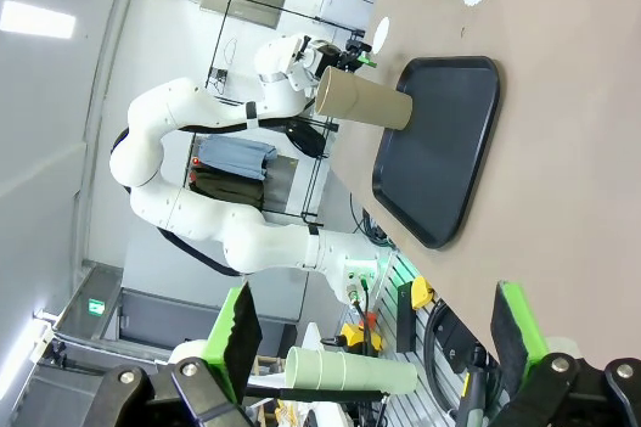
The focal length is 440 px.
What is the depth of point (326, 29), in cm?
428.6
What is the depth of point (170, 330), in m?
4.630
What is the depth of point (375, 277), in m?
1.066
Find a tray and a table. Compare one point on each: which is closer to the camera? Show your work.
Tray: at (443, 144), depth ≈ 62.7 cm
Table: at (606, 149), depth ≈ 34.6 cm
Comparison: 34.6 < 62.7
Closer: table
